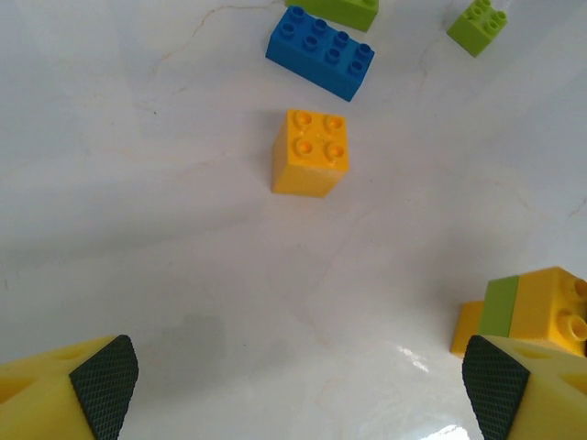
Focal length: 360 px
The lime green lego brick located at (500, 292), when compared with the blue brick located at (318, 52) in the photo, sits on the right.
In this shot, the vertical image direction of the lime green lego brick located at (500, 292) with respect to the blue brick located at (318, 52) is down.
